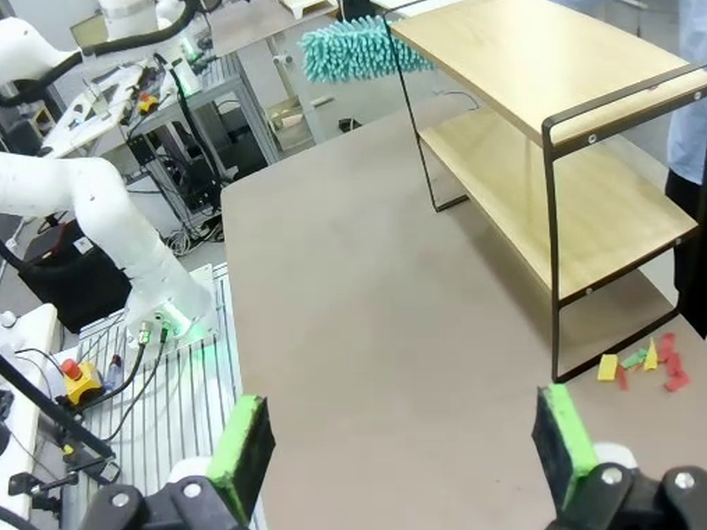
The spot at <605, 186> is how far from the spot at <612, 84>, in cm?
19.8 cm
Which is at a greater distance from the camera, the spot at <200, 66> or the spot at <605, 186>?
the spot at <200, 66>
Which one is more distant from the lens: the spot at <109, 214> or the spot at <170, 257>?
the spot at <170, 257>
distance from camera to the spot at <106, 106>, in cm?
232.2 cm
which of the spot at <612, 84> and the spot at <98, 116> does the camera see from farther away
the spot at <98, 116>
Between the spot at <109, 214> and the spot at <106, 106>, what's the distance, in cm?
188.7 cm
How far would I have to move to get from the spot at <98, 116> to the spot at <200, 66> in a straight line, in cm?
59.6 cm
